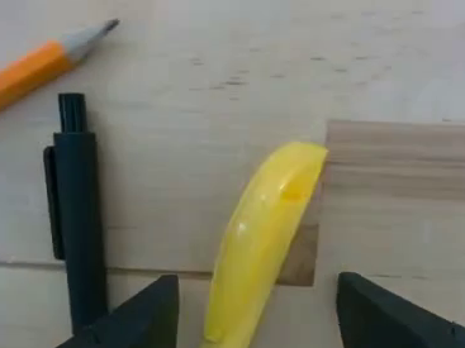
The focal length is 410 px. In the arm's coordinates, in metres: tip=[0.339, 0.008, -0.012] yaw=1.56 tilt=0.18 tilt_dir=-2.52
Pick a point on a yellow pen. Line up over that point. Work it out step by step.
Yellow pen: at (250, 261)
Going straight down, the gripper lands at: (268, 297)
Error right in the picture ≈ -0.005 m
Error up in the picture ≈ 0.014 m
Picture right, in the arm's axes = (cos(yaw), sin(yaw)) = (cos(1.56), sin(1.56)) = (0.011, 1.000)
Picture up, in the arm's axes = (-sin(yaw), cos(yaw)) = (-1.000, 0.011)
Move = error right × picture right + error up × picture up = -0.005 × (0.011, 1.000) + 0.014 × (-1.000, 0.011) = (-0.014, -0.005) m
Goal = tip + move = (0.339, 0.008) + (-0.014, -0.005) = (0.325, 0.003) m
Distance to move = √((-0.014)² + (-0.005)²) = 0.015 m
Lined up before moving (within 0.02 m)? 0.015 < 0.02, so yes
